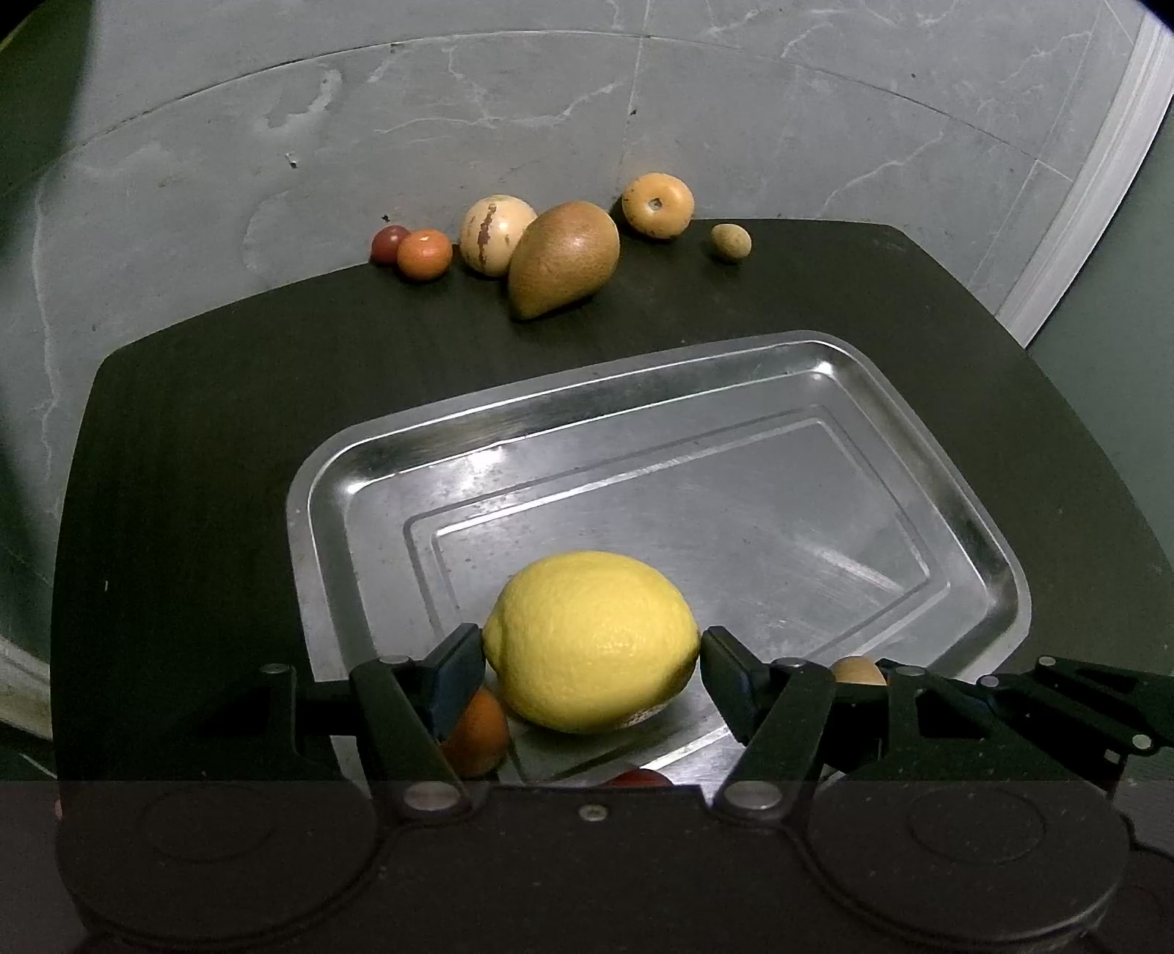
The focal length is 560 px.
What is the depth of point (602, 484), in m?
0.242
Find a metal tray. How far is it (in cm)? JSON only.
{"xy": [954, 506], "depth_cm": 25.2}
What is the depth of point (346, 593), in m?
0.193
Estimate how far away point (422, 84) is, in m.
0.236
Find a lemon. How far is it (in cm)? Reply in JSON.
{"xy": [591, 640], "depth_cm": 14.0}
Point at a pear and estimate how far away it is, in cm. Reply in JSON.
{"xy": [564, 257], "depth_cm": 26.8}
